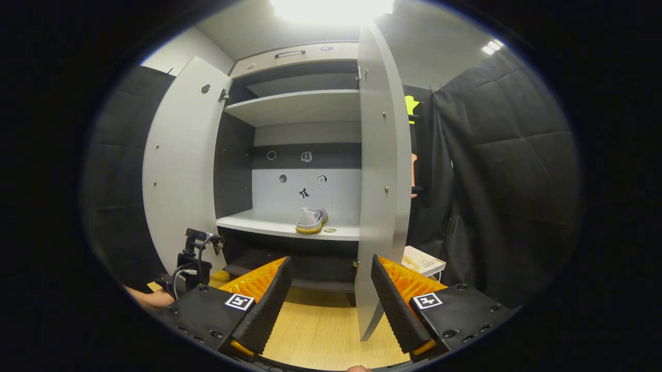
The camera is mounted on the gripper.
1. how far away is pixel (256,200) from the camera in this shot
Answer in m. Leave out the unit.
0.724
2. In three-dimensional space, how far apart are the book-like box @ (423,260) and pixel (442,87)? Answer in m. Leave out the unit.
1.250
3. Please report the distance between the lens and pixel (317,283). Answer in m. Leave out the unit.
0.420
4. What's the z-distance of the book-like box @ (423,260) from the camera? Answer in m. Leave out the unit.
0.579
5. Say the depth of pixel (442,87). Answer in m. Leave out the unit.
0.749
